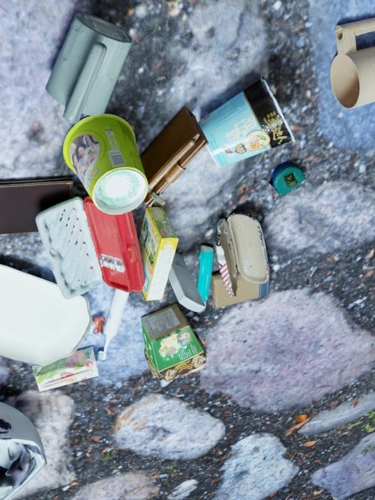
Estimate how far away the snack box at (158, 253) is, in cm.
108.1
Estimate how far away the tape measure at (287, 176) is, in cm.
110.1
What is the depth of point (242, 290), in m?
1.234
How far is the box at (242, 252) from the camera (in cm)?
114.9
